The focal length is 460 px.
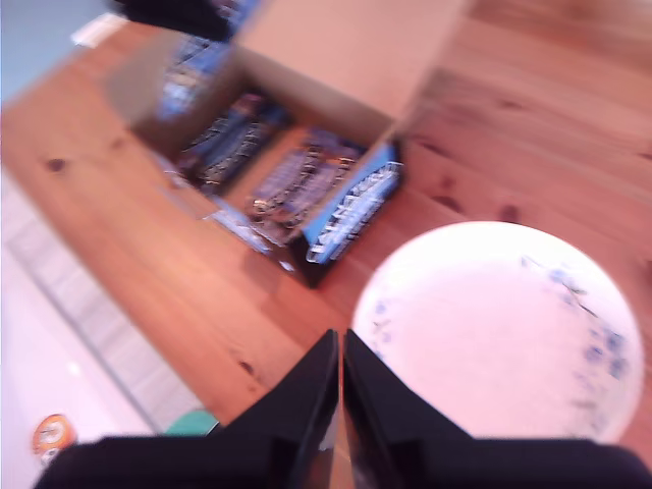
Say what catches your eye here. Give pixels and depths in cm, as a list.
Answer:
- worktop (183, 275): 45.6 cm

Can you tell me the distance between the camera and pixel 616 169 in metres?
0.42

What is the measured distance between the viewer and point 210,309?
0.43 metres

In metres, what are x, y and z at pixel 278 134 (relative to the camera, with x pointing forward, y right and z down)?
(0.520, -0.061, -0.126)

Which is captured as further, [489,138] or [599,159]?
[489,138]

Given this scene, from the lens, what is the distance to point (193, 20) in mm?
315

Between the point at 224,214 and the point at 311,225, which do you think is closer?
the point at 311,225

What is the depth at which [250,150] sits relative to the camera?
1.657 feet

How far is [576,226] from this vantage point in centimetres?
39.7

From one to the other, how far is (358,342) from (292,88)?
1.314ft

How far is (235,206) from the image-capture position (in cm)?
48.0

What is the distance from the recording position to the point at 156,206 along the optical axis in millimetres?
512

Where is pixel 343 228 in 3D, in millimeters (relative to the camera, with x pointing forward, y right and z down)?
(392, 9, -16)

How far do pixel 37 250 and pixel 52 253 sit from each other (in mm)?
23

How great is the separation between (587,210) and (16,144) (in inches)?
27.31

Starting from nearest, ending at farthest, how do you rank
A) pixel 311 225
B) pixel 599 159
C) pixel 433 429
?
pixel 433 429 < pixel 311 225 < pixel 599 159

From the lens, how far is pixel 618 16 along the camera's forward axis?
1.677 feet

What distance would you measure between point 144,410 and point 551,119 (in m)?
0.47
